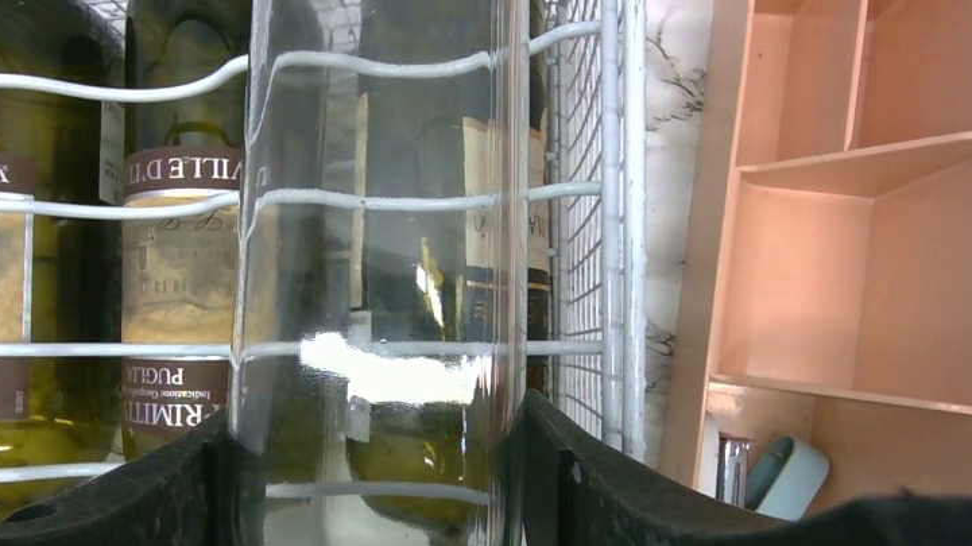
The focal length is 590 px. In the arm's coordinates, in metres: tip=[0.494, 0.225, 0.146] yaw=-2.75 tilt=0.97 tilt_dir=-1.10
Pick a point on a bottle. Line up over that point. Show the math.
Bottle: pixel (14, 270)
Spot straight below the gripper: (395, 401)
Offset right in the image ≈ -0.150 m
Offset up in the image ≈ 0.047 m
Image right, in the arm's axes = (cos(yaw), sin(yaw)) = (cos(-2.75), sin(-2.75)) = (-0.924, -0.382)
Image up, in the arm's axes = (-sin(yaw), cos(yaw)) = (0.382, -0.924)
Move = offset right · image right + offset up · image up = -0.150 · (-0.924, -0.382) + 0.047 · (0.382, -0.924) = (0.157, 0.014) m
Target = tip + move = (0.494, 0.225) + (0.157, 0.014) = (0.651, 0.239) m
Length of the move = √(0.157² + 0.014²) = 0.158 m
Lined up before moving (within 0.02 m)? 0.158 ≥ 0.02, so no
